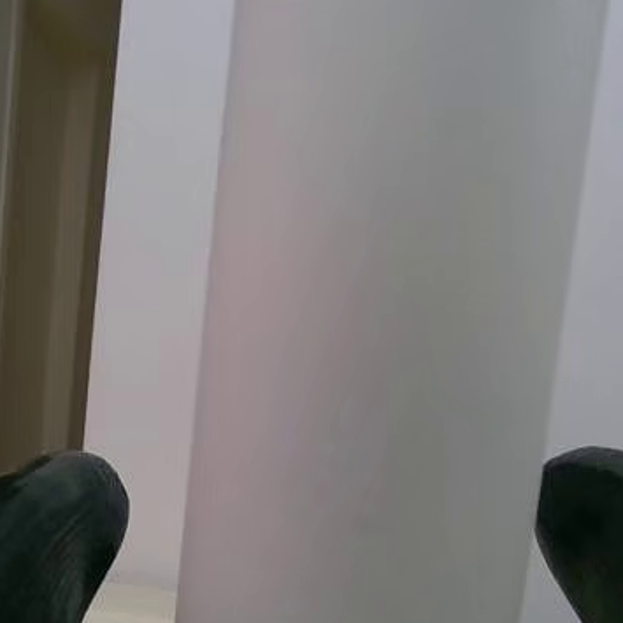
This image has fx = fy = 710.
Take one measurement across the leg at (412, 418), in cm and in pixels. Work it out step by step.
Actual size ≈ 4.0 cm
Edges: (197, 397), (547, 432)
Size in pixels = √((547 − 197)² + (432 − 397)²) = 352 px
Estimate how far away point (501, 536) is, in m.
0.079
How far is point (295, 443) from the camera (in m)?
0.072
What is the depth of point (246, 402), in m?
0.073
